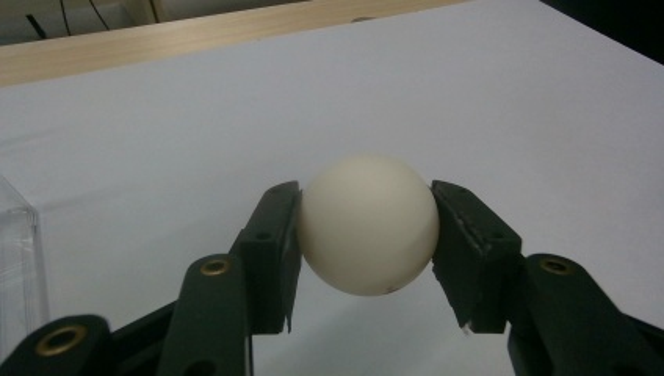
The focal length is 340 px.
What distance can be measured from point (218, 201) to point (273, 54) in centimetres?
16.3

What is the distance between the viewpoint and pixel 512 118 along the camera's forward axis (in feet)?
0.954

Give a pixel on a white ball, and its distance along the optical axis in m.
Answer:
[368, 224], 0.071 m

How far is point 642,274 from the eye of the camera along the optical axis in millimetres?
207

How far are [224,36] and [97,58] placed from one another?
0.388 ft

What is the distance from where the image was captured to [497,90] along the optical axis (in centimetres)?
31.5

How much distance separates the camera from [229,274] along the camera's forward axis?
0.224 feet

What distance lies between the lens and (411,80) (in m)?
0.307

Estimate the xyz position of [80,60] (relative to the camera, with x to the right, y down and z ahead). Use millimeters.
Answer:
(-225, -114, 301)

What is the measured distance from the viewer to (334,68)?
0.994 ft

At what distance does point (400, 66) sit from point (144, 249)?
10.25 inches

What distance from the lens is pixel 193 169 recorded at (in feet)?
0.707

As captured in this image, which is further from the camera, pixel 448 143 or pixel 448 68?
pixel 448 68

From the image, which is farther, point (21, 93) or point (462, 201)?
point (21, 93)

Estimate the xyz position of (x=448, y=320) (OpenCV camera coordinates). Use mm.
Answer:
(60, 69, 176)

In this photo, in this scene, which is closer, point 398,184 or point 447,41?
point 398,184

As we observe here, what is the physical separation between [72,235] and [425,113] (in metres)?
0.252

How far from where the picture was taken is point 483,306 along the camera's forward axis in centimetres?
6.7
